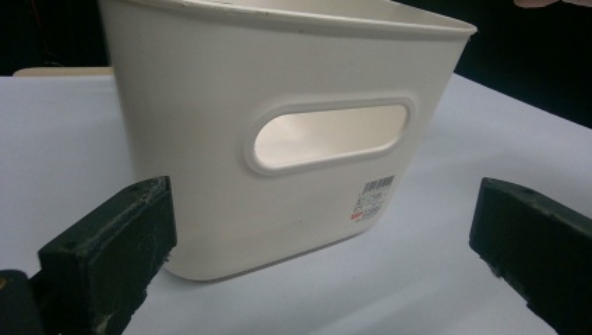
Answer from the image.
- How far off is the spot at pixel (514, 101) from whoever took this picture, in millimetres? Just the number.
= 591
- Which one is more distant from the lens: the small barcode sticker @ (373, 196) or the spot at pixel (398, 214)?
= spot at pixel (398, 214)
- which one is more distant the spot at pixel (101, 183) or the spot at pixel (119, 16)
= spot at pixel (101, 183)
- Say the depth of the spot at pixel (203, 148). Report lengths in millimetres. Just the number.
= 125
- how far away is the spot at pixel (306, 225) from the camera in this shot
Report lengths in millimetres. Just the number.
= 189
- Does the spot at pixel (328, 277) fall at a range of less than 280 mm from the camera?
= Yep.
